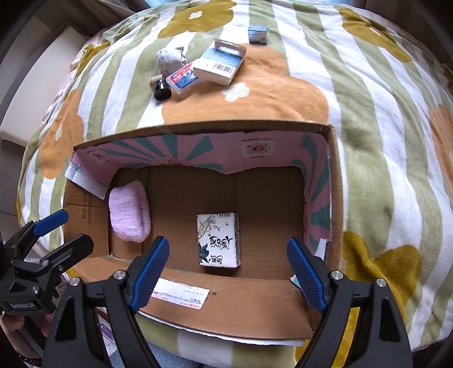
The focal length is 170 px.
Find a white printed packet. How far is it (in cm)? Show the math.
Pixel: (218, 240)
Edge pixels: (217, 213), (220, 267)
Span in the image = √((220 − 217)² + (267 − 213)²) = 54 px
True span ≈ 6.2 cm
Depth = focal length × true span ÷ span in the image = 170 × 6.2 ÷ 54 = 19.5 cm
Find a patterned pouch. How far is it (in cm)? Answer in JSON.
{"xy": [169, 59], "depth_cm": 25.6}
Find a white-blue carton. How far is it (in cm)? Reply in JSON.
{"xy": [221, 62], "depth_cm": 22.8}
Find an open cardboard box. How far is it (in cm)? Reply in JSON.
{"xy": [226, 306], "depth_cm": 13.4}
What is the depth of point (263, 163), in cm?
18.9
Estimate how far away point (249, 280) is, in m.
0.181
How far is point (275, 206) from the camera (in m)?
0.199
